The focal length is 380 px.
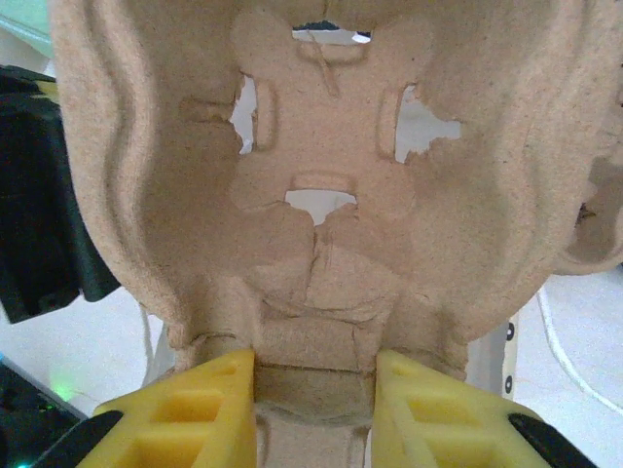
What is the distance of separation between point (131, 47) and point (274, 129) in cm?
4.8

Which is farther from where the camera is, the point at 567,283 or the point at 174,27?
the point at 567,283

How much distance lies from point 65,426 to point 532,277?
54.4 centimetres

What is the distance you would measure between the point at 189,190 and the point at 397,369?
0.211 feet

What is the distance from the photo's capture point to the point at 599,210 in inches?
11.97

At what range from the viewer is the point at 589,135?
7.0 cm

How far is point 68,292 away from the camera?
12.4 cm

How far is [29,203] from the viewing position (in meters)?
0.105

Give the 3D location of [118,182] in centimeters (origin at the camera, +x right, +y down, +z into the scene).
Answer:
(-3.9, -1.0, 7.7)

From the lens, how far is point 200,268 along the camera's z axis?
0.095 metres

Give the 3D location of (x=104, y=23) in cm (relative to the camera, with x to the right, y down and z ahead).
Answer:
(-3.6, -3.7, 6.7)

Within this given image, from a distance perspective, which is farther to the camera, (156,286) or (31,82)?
(31,82)

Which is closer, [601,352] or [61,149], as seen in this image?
[61,149]

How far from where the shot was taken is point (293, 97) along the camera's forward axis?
0.111 metres

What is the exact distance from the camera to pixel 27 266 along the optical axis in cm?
11.2

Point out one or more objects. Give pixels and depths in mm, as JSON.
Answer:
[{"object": "brown pulp cup carrier", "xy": [331, 195], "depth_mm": 118}]

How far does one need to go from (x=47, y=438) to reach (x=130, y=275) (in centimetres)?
49.7

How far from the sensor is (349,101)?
0.111 metres
